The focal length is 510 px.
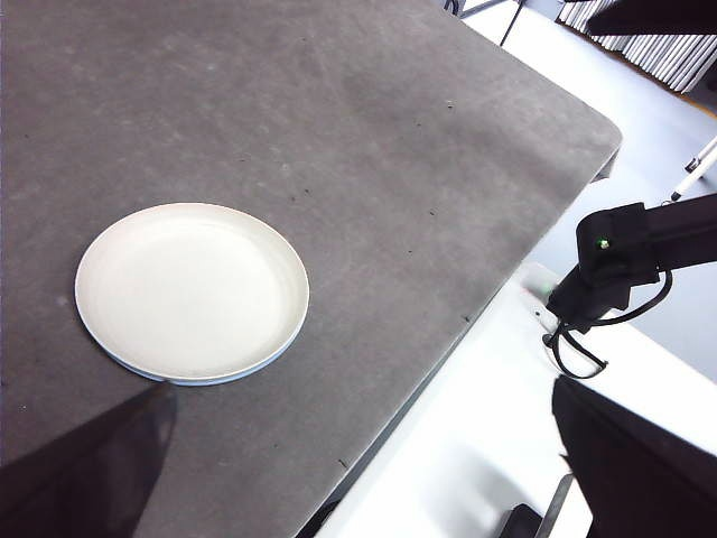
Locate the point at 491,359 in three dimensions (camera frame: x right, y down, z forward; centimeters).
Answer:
(13.5, 9.7, 55.2)

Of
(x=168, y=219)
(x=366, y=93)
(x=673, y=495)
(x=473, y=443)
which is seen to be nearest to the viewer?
(x=673, y=495)

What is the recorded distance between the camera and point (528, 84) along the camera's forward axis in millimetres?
961

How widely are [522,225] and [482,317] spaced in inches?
7.41

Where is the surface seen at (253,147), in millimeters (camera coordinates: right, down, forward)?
(-144, -156, 650)

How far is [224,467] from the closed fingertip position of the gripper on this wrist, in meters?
0.339

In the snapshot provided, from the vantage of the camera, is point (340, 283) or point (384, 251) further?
point (384, 251)

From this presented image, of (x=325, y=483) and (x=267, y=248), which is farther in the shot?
(x=267, y=248)

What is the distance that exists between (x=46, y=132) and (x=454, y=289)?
49.6 centimetres

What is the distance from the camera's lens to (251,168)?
2.053 ft

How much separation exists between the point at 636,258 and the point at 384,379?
27.8 centimetres

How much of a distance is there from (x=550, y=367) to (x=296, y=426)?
0.957ft

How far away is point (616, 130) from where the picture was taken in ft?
3.110

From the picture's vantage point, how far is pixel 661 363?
610 millimetres

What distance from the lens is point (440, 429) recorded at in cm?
48.6

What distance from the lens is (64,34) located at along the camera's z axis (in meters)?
0.685

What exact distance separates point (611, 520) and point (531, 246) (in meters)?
0.615

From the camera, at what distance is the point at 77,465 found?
87 mm

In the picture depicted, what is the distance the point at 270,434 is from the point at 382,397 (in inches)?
4.39

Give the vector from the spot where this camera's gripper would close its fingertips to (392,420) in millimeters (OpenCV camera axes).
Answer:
(23, 114, 358)

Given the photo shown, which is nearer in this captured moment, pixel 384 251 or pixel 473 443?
pixel 473 443

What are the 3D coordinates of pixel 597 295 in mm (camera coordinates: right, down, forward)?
(245, 27, 543)

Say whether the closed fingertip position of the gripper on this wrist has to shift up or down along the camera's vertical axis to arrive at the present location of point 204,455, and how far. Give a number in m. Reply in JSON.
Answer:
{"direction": "down", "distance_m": 0.121}

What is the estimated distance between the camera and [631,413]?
102mm

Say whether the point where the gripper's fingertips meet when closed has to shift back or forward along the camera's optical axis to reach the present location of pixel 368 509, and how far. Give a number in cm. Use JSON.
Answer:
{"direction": "forward", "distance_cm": 30.1}

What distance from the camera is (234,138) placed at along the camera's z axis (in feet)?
2.135

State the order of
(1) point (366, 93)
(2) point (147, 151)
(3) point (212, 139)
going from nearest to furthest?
(2) point (147, 151) < (3) point (212, 139) < (1) point (366, 93)
